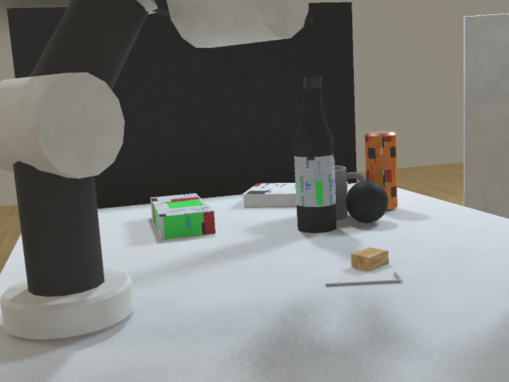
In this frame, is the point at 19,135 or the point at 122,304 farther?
the point at 122,304

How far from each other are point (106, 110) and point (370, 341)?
317mm

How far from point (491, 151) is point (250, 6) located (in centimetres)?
132.0

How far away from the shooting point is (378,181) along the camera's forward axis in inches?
40.06

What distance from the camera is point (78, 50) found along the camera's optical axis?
563 millimetres

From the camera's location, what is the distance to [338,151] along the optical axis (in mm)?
1455

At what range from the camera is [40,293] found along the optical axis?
1.860 ft

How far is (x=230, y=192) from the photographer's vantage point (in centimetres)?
139.8

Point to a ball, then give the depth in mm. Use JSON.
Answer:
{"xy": [367, 201], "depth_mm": 914}

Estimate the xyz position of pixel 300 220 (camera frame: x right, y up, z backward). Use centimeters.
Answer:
(7.0, -4.6, -91.5)

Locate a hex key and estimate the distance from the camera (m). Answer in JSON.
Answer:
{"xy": [367, 282], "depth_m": 0.655}

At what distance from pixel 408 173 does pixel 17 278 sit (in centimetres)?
515.4

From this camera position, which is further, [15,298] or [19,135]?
[15,298]

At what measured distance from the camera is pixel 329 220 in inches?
35.58

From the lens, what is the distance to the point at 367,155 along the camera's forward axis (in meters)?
1.027

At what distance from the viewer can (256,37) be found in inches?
22.23

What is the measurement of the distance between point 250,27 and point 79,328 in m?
0.317

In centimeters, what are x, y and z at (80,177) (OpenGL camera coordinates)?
(-15.8, 1.2, -54.4)

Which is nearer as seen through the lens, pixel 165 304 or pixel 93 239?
pixel 93 239
